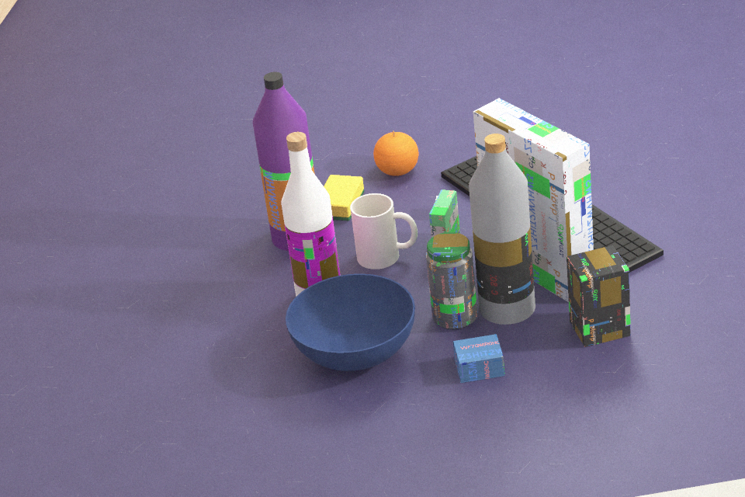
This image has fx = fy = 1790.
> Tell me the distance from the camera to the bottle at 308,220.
9.1 feet
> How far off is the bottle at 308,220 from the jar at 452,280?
0.8 feet
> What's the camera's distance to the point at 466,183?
10.2 feet
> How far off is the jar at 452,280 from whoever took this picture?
8.9 feet
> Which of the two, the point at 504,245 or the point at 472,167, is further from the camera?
the point at 472,167
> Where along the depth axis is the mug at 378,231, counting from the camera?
9.5 feet
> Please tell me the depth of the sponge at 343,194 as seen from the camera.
10.1 feet
